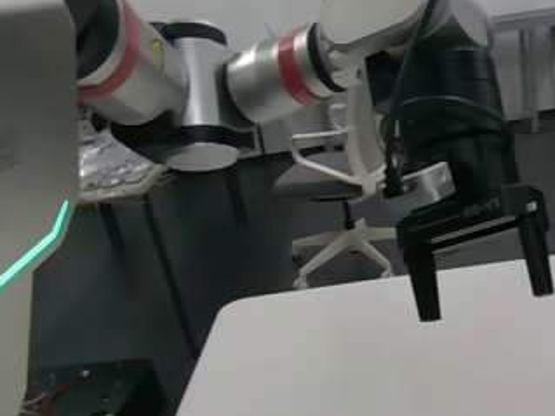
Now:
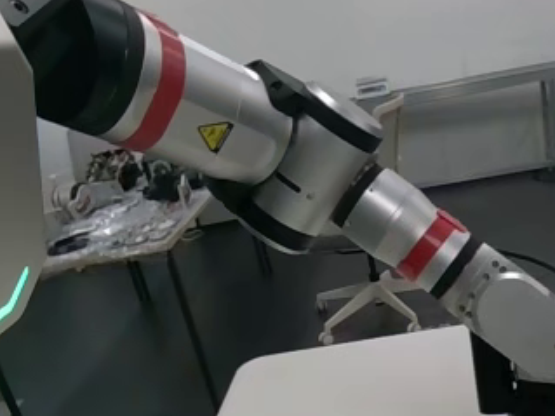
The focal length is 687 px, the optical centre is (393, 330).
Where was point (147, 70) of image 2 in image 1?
moved
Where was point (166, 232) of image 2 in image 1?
[141, 175]
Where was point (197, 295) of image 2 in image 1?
[170, 239]
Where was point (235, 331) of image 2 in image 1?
[210, 276]
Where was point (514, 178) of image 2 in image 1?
hidden
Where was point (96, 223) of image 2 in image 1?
hidden
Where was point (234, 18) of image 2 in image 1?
out of view
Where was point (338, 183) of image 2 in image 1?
moved
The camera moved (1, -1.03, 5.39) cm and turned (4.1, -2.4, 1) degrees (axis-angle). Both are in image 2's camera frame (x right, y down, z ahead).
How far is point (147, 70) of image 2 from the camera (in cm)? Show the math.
In image 1: it moved, so can't triangulate
Estimated depth ≈ 42.9 cm
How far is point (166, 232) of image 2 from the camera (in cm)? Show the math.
In image 1: (141, 175)
Lens distortion: small
Without the rotation = (141, 175) rotated by (-4.1, 2.4, -1) degrees = (174, 232)
Disparity in x = 174 - 166 = 8 px, too small to triangulate
Estimated depth ≈ 253.3 cm
